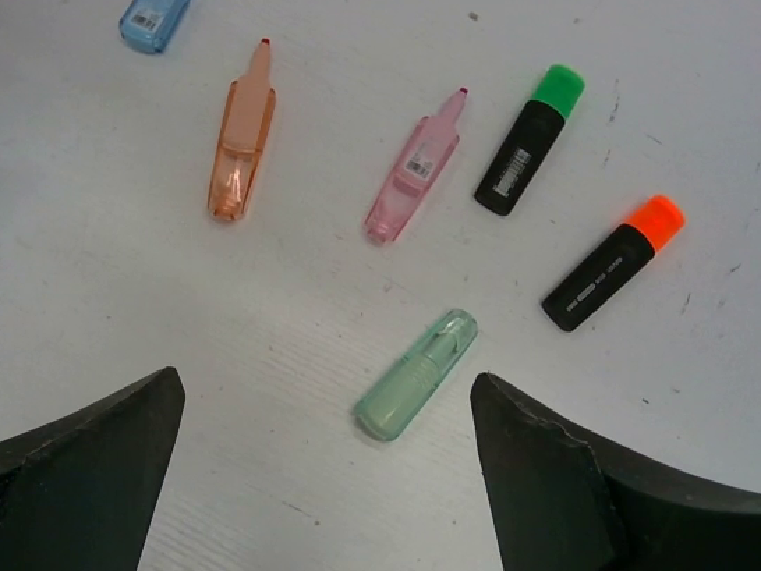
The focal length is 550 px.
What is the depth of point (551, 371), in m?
0.313
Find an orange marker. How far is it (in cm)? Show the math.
Location: (243, 135)
Endpoints: (222, 124), (268, 134)
Size in the image = √((268 − 222)² + (134 − 124)²) = 47 px
Real size ≈ 2.6 cm
Depth = focal length × real size / size in the image = 550 × 2.6 / 47 = 30.4 cm
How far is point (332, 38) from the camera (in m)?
0.339
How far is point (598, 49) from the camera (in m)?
0.363
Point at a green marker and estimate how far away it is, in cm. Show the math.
Location: (416, 373)
Endpoints: (365, 432), (475, 319)
Size in the image = √((475 − 365)² + (432 − 319)²) = 158 px
Real size ≈ 8.7 cm
Depth = focal length × real size / size in the image = 550 × 8.7 / 158 = 30.3 cm
